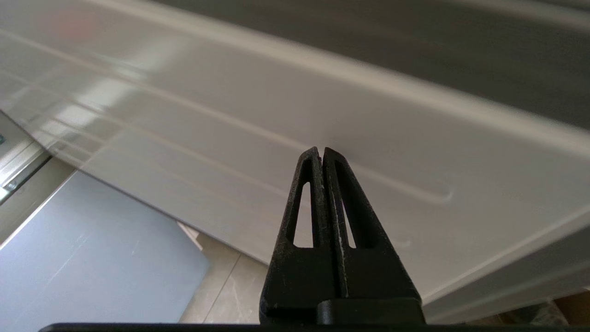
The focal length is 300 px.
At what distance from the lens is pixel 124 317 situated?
749 millimetres

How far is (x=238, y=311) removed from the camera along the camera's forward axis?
1.128 metres

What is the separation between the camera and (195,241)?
1.017 meters

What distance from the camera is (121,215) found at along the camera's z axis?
0.637 metres

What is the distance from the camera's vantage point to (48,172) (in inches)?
19.82

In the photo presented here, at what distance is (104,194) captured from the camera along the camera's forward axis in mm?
578

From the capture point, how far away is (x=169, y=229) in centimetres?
83.3

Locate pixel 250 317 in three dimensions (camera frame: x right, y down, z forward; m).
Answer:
(-0.167, 0.558, 1.108)

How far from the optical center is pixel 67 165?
51.2cm

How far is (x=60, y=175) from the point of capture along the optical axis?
1.654 feet
